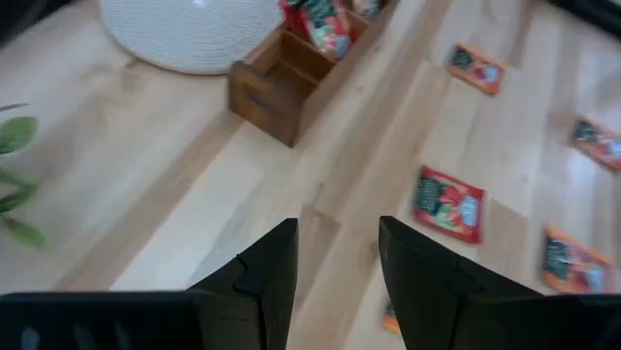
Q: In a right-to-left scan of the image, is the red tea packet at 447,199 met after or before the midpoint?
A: Before.
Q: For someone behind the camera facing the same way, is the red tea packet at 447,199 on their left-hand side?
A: No.
